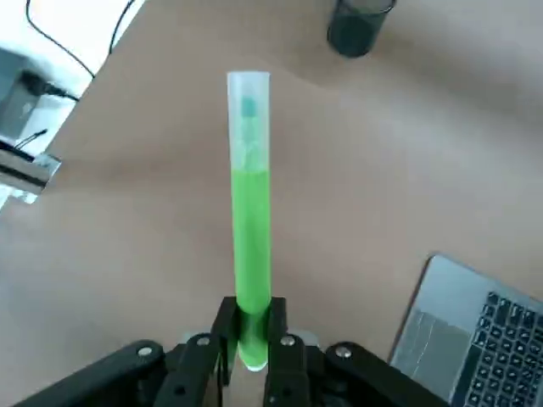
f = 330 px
(1) I'd like to know the width of the green pen. Give it in mm. Tell me briefly.
Solution: Approximately 15 millimeters.
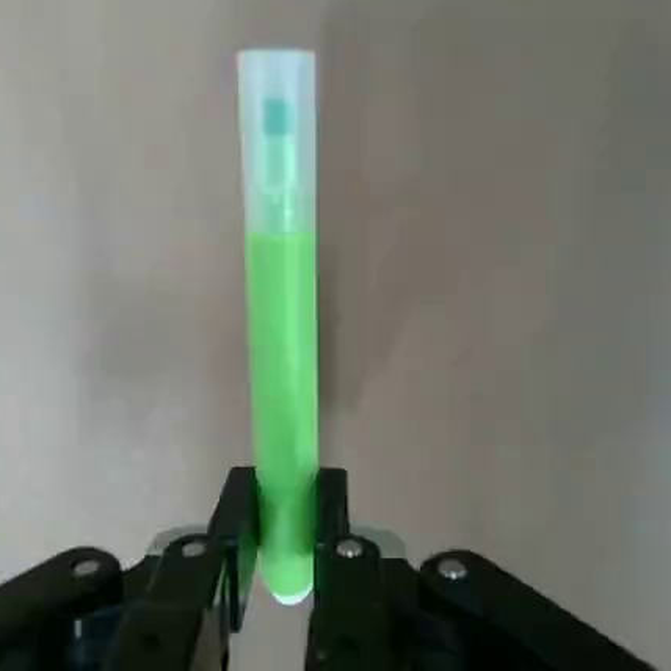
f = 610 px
(2) I'd like to know the width of the bright green pen. Give it in mm. Tell me briefly.
Solution: Approximately 15 millimeters.
